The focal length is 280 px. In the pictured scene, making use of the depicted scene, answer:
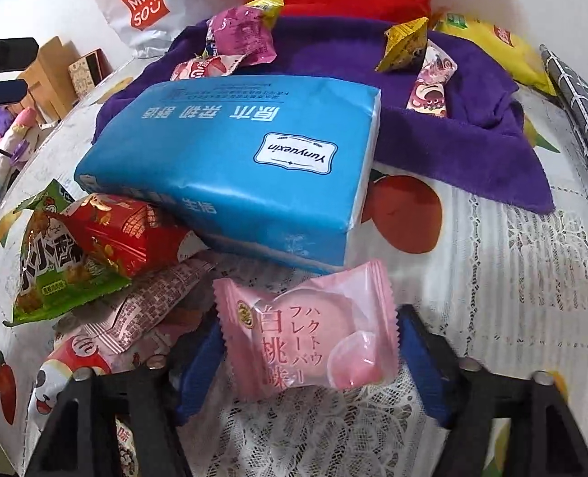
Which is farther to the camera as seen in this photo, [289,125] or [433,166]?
[433,166]

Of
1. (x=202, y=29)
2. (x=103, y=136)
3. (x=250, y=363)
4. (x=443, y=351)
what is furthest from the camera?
(x=202, y=29)

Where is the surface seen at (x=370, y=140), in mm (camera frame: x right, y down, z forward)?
(28, -37, 97)

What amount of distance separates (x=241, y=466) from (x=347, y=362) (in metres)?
0.07

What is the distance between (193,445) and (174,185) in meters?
0.11

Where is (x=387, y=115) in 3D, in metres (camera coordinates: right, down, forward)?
(0.051, -0.069, 0.138)

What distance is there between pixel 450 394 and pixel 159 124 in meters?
0.16

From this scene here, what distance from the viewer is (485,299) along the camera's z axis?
0.372 feet

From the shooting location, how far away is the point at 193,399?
0.07 metres

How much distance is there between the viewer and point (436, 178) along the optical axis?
15.3 cm

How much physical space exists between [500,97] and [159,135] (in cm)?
21.6

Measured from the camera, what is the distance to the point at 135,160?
107mm

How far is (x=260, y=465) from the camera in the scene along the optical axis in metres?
0.09

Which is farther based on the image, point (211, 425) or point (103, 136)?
point (103, 136)

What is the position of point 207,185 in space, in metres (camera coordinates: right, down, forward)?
(-0.031, -0.019, 0.095)

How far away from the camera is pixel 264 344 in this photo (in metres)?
0.10

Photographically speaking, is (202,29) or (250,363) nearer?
(250,363)

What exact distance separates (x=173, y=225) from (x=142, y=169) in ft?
0.09

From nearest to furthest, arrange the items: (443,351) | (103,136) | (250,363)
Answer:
(443,351) < (250,363) < (103,136)

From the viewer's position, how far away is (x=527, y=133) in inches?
6.59

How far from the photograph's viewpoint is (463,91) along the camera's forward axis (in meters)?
0.18

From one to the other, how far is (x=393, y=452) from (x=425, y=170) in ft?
0.50

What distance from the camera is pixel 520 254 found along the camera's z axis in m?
0.12
